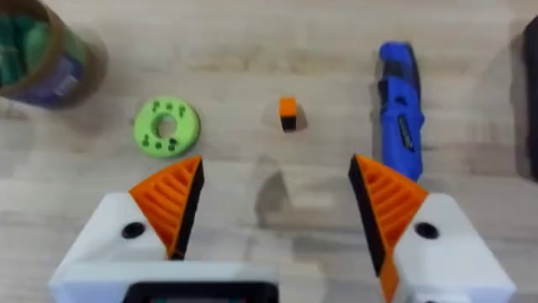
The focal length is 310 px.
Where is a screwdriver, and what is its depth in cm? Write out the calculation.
Pixel: (399, 110)
Opposite edges: (380, 112), (420, 110)
Span in the image = √((420 − 380)² + (112 − 110)²) = 40 px
Physical span ≈ 4.9 cm
Distance = focal length × physical span / span in the image = 310 × 4.9 / 40 = 38.0 cm
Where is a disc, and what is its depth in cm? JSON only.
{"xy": [166, 126], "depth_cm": 44.7}
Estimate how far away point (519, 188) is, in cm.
40.1
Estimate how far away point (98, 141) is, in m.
0.45
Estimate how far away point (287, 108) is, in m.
0.36
